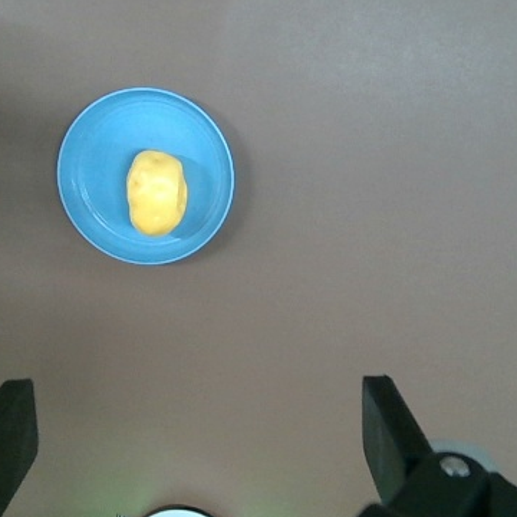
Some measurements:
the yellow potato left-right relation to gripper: left
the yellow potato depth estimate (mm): 580
